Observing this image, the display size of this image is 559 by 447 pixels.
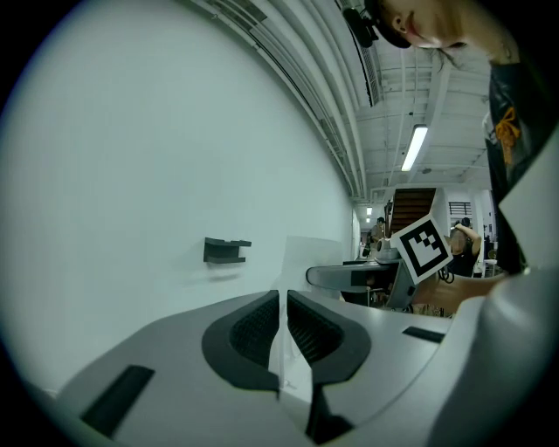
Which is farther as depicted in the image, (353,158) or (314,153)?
(353,158)

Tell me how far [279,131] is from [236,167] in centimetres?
55.6

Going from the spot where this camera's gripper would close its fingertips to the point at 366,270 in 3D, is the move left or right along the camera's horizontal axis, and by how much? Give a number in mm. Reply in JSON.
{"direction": "right", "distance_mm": 95}

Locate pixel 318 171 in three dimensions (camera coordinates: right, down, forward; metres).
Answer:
(0.448, -0.651, 1.522)

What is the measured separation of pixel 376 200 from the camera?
3.66 meters

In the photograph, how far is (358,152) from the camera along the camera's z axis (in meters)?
1.77

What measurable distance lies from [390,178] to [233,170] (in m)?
3.67

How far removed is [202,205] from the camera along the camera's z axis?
1.567 ft

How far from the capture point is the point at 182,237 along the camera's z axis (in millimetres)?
417

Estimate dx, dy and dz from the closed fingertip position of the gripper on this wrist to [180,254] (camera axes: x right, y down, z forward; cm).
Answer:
(-37.7, 5.6, 29.7)

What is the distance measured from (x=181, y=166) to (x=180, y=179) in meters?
0.05

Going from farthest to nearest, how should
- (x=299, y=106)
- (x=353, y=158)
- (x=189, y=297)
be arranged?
(x=353, y=158) → (x=299, y=106) → (x=189, y=297)

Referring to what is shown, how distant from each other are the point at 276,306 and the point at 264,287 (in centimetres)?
75.6

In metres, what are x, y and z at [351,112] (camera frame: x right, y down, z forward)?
(0.783, -1.267, 1.113)

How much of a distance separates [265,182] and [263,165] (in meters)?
0.11

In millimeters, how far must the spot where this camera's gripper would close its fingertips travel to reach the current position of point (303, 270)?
74

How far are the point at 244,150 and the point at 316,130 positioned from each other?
1458 millimetres

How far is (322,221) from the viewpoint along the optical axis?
1620mm

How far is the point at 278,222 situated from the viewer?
0.88 meters

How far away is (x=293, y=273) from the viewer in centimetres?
17.8

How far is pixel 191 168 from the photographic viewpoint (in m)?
0.43

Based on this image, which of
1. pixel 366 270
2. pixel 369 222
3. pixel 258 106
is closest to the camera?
pixel 366 270

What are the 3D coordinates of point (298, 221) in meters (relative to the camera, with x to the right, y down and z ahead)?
(0.140, -0.028, 1.106)

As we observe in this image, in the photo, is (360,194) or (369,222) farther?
(369,222)

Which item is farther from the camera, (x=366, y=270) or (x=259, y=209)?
(x=259, y=209)

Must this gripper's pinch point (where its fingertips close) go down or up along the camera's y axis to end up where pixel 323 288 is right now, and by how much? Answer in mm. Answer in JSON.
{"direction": "down", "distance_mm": 37}

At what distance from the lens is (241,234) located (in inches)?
25.21
